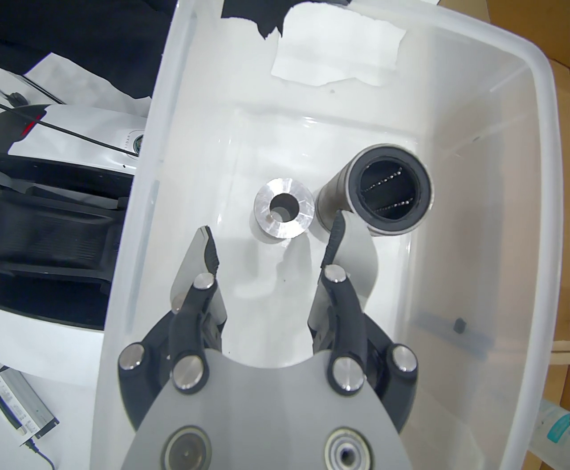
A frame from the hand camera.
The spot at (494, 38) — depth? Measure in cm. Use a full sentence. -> The distance between the lens and the spot at (494, 38) is 9 cm.
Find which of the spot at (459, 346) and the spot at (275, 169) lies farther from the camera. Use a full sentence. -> Comparing how far the spot at (459, 346) and the spot at (275, 169) are from the camera, the farther is the spot at (275, 169).
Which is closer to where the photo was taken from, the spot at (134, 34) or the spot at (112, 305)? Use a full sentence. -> Of the spot at (134, 34) and the spot at (112, 305), the one in front from the camera's view is the spot at (112, 305).
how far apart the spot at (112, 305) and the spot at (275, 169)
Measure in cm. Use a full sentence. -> Between the spot at (112, 305) and the spot at (275, 169), the distance is 14 cm.
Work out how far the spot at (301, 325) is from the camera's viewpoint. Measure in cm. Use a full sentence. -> The camera is separated from the spot at (301, 325) by 17 cm.
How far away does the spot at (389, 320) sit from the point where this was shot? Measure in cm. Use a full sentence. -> Seen from the camera, the spot at (389, 320) lies at a depth of 18 cm.
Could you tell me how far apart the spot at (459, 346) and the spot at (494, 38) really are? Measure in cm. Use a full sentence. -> The straight-line distance between the spot at (459, 346) and the spot at (494, 38) is 17 cm.
